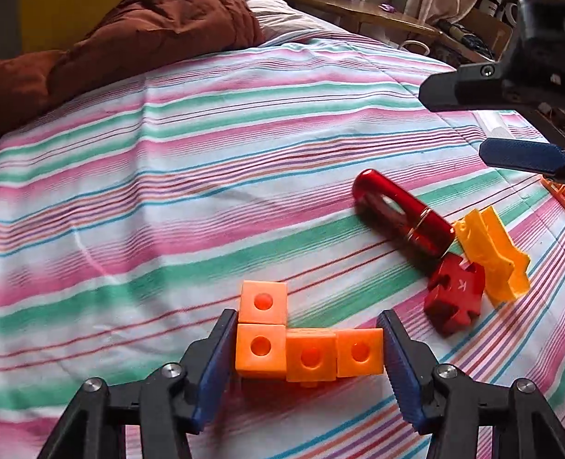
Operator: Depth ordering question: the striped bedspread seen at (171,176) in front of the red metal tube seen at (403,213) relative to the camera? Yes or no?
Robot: No.
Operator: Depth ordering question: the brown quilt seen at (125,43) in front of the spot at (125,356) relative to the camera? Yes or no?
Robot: No.
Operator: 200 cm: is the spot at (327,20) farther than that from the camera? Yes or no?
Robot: No.
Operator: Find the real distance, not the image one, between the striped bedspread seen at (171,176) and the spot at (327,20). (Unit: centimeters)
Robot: approx 86.1 cm
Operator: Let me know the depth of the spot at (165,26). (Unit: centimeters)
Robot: Around 27.4 cm.
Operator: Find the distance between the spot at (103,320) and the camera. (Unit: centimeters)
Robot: About 11.5 cm.
